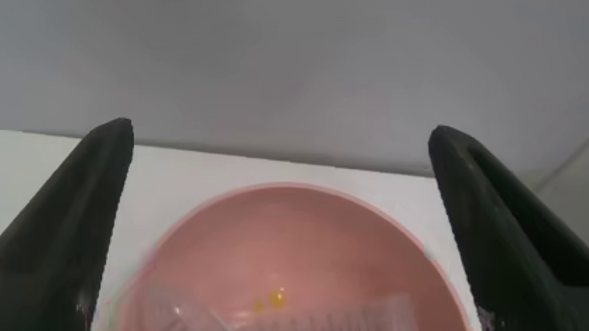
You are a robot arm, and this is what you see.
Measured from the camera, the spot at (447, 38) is 234 millimetres away.
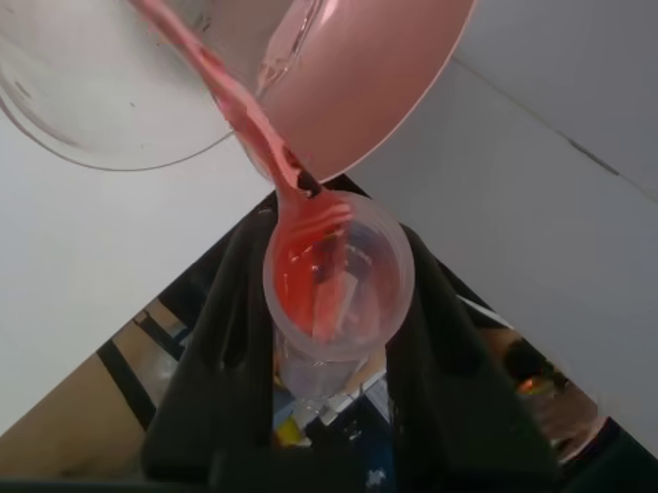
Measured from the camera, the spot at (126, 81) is 210 millimetres away.
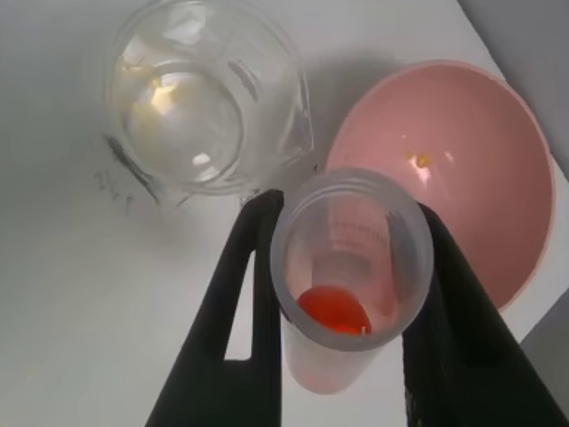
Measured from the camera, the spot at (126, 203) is 281 millimetres away.
